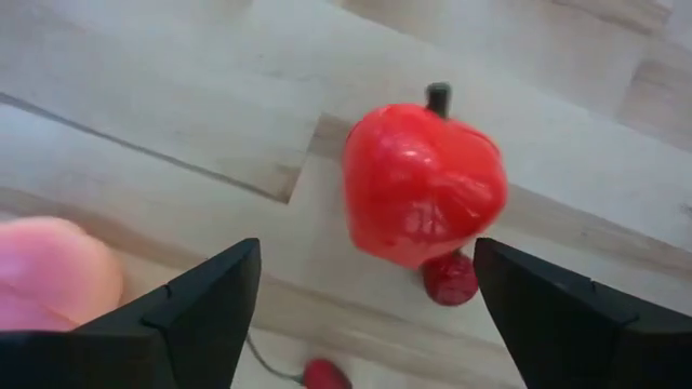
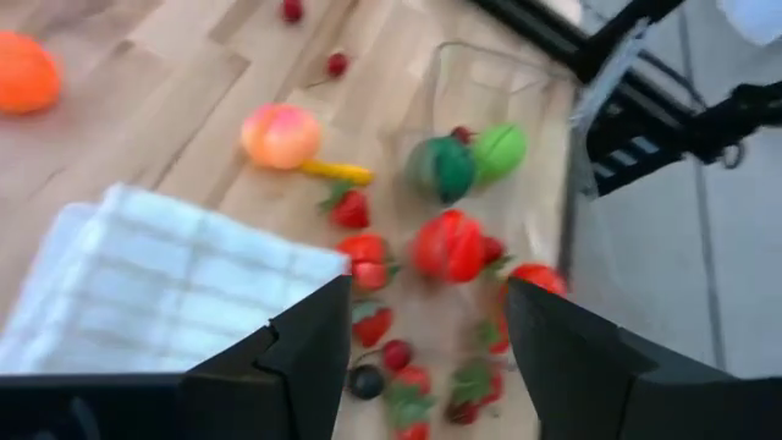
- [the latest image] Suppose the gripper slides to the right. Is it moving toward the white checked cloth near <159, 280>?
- No.
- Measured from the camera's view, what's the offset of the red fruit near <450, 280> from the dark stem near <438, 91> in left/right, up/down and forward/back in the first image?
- 0.003 metres right / 0.080 metres down / 0.008 metres back.
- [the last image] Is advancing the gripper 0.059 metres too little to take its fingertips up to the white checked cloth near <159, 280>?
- Yes.
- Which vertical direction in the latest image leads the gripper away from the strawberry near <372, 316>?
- Up.
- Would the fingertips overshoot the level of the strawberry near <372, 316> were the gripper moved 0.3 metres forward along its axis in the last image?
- Yes.
